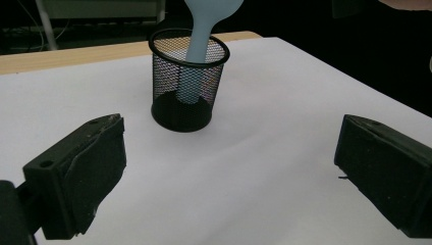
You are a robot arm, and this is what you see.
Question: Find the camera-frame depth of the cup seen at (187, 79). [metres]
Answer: 0.23 m.

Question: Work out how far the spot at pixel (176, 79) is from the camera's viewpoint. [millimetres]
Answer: 231 mm.

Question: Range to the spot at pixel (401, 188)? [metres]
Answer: 0.07 m.

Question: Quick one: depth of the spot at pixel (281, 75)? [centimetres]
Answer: 46 cm.

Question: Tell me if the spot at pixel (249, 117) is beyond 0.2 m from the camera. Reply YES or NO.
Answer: YES.

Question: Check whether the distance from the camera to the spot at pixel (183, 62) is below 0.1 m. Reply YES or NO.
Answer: NO.

